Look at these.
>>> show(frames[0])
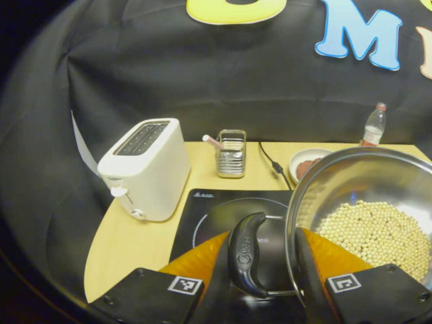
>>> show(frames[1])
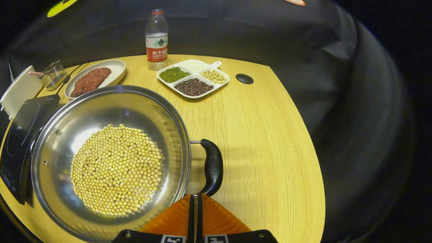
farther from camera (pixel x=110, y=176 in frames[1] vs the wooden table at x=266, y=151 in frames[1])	The wooden table at x=266, y=151 in frames[1].
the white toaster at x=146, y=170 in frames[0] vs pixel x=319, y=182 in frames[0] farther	The white toaster at x=146, y=170 in frames[0].
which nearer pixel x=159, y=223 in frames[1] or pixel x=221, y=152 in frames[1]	Pixel x=159, y=223 in frames[1].
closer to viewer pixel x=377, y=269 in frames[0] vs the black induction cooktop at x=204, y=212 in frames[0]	Pixel x=377, y=269 in frames[0].
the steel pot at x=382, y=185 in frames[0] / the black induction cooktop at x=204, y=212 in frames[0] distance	0.313 meters.
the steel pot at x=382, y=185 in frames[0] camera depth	0.176 meters.
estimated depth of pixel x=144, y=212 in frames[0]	0.356 meters.
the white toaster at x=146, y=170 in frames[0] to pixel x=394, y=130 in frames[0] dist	0.890 meters.
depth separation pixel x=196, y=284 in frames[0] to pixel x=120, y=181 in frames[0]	0.227 meters.
